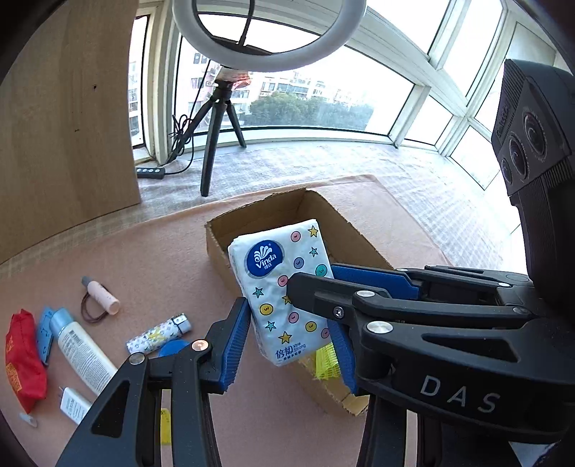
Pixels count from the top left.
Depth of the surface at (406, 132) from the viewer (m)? Looks like 0.759 metres.
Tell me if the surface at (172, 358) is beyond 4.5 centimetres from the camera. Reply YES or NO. YES.
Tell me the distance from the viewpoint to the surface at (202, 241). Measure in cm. It's roughly 28.9 centimetres from the lens.
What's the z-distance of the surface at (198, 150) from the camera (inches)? Roughly 16.5 inches from the viewpoint.
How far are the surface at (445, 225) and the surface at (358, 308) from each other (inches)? ~24.6 inches
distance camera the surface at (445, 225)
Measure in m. The surface at (445, 225) sits about 0.520 metres away.
